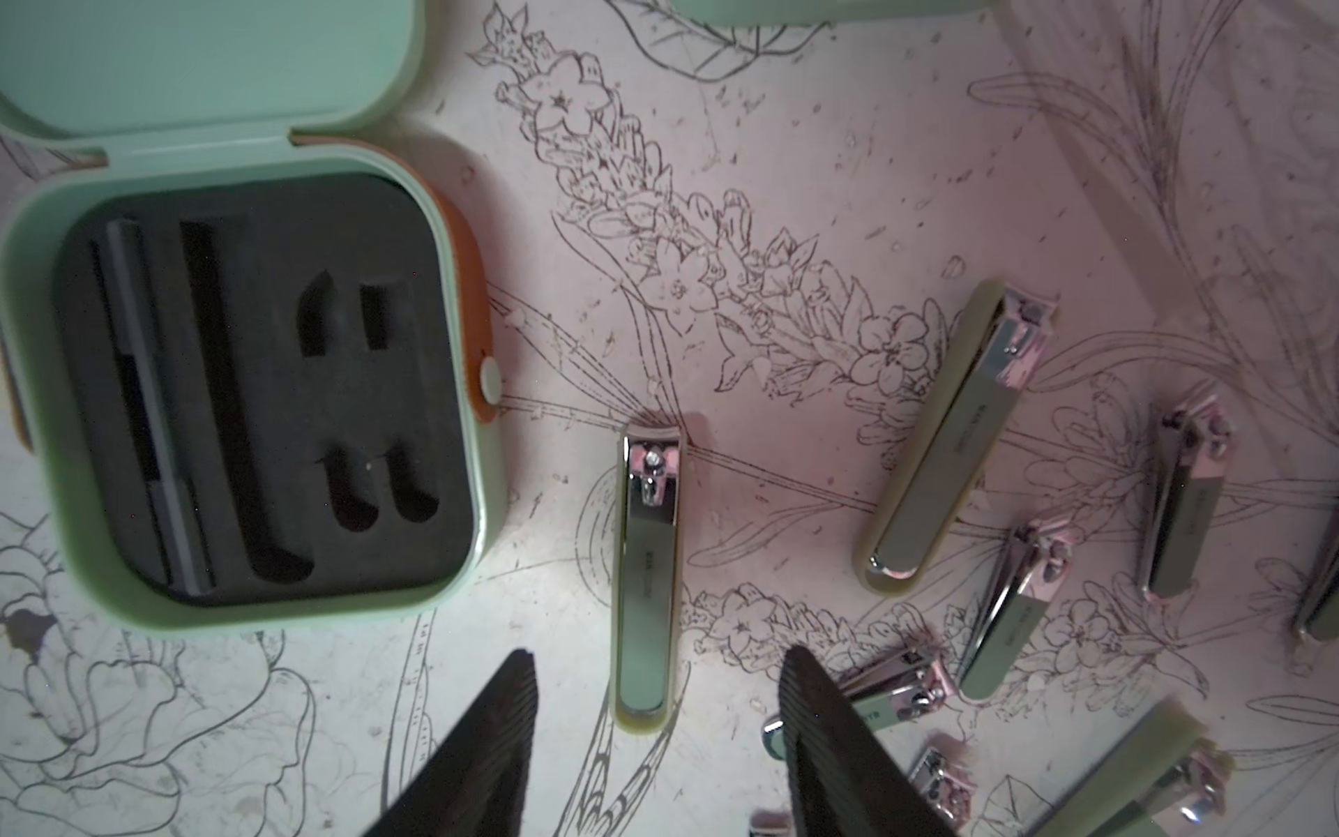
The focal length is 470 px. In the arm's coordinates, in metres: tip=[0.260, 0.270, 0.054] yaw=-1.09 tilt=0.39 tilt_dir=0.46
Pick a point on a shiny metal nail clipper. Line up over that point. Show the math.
Shiny metal nail clipper: at (644, 608)
Going straight down, the gripper lands at: (661, 593)
Offset right in the image ≈ -0.005 m
Offset up in the image ≈ -0.004 m
Image right, in the arm's axes = (cos(yaw), sin(yaw)) = (cos(-1.09), sin(-1.09)) = (0.462, -0.887)
Image up, in the arm's axes = (-sin(yaw), cos(yaw)) = (0.887, 0.462)
Move = offset right × image right + offset up × image up = -0.005 × (0.462, -0.887) + (-0.004) × (0.887, 0.462) = (-0.006, 0.003) m
Goal = tip + move = (0.260, 0.270) + (-0.006, 0.003) = (0.254, 0.273) m
Distance to move = √((-0.006)² + 0.003²) = 0.007 m
Lined up to begin with (within 0.02 m)? 0.007 < 0.02, so yes
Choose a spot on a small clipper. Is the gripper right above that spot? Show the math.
Small clipper: at (1001, 338)
Going straight down, the gripper lands at: (661, 593)
Offset right in the image ≈ 0.085 m
Offset up in the image ≈ 0.066 m
Image right, in the arm's axes = (cos(yaw), sin(yaw)) = (cos(-1.09), sin(-1.09)) = (0.462, -0.887)
Image up, in the arm's axes = (-sin(yaw), cos(yaw)) = (0.887, 0.462)
Move = offset right × image right + offset up × image up = 0.085 × (0.462, -0.887) + 0.066 × (0.887, 0.462) = (0.098, -0.045) m
Goal = tip + move = (0.260, 0.270) + (0.098, -0.045) = (0.358, 0.225) m
Distance to move = √(0.098² + (-0.045)²) = 0.108 m
Lined up (within 0.02 m)? 0.108 ≥ 0.02, so no
